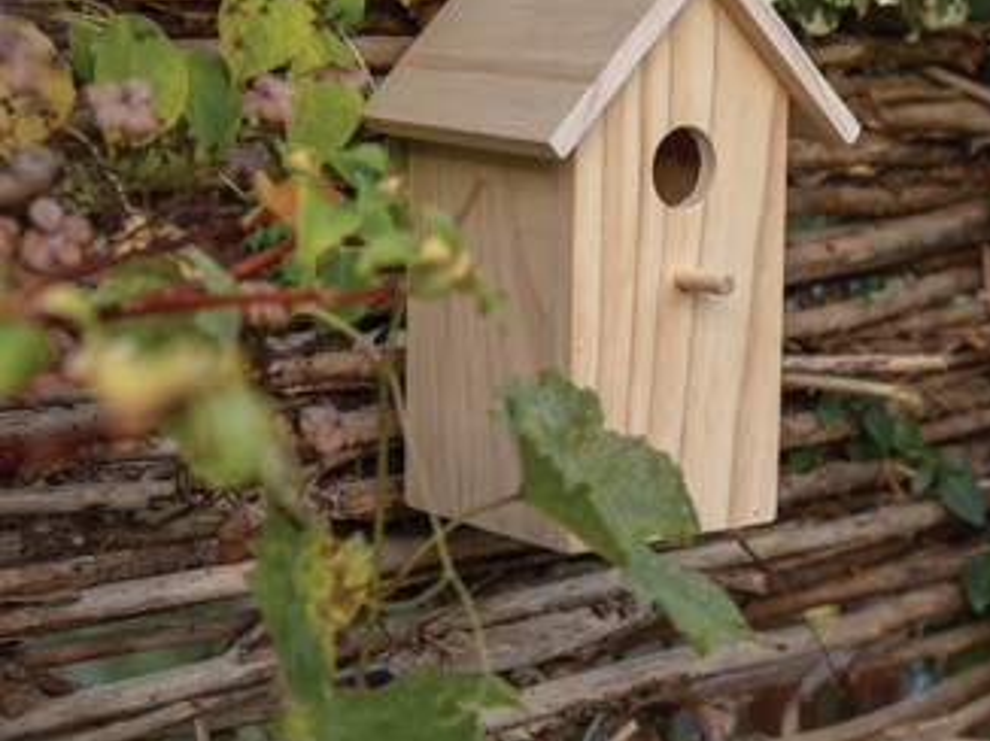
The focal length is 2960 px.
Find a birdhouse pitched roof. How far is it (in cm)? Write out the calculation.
Location: (575, 34)
Endpoints: (387, 77), (769, 4)
Apparent span = sqrt((769 - 387)**2 + (77 - 4)**2) = 389 px
Physical span ~ 13.2 cm
Depth = focal length * physical span / apparent span = 2960 * 13.2 / 389 = 100.4 cm
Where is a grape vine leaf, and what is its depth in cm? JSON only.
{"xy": [356, 724], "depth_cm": 85.2}
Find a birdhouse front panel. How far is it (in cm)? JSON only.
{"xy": [690, 259], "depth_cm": 102.7}
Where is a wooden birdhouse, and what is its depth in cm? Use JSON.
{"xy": [605, 204], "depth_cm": 99.4}
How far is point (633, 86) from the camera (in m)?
0.995
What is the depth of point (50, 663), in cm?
103.5
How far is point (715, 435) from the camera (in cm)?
104.6
